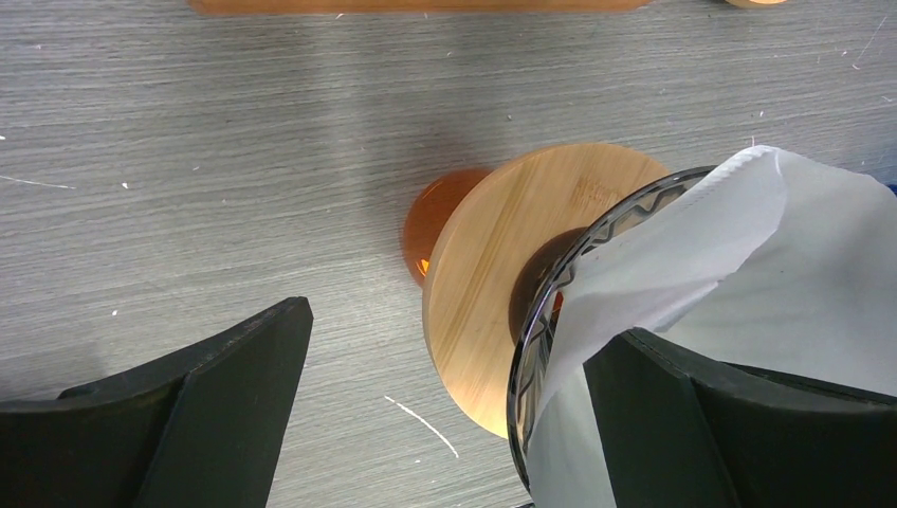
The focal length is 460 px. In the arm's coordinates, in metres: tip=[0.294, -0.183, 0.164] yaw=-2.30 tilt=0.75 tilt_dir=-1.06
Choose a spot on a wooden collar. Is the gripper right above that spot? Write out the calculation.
Wooden collar: pixel (497, 254)
Spot straight below the gripper: (434, 305)
Error right in the image ≈ 0.021 m
Error up in the image ≈ 0.016 m
Image right, in the arm's axes = (cos(yaw), sin(yaw)) = (cos(-2.30), sin(-2.30)) = (-0.666, -0.746)
Image up, in the arm's axes = (-sin(yaw), cos(yaw)) = (0.746, -0.666)
Move = error right × image right + error up × image up = 0.021 × (-0.666, -0.746) + 0.016 × (0.746, -0.666) = (-0.002, -0.026) m
Goal = tip + move = (0.294, -0.183) + (-0.002, -0.026) = (0.292, -0.209) m
Distance to move = √((-0.002)² + (-0.026)²) = 0.026 m
Lined up (within 0.02 m)? 0.026 ≥ 0.02, so no
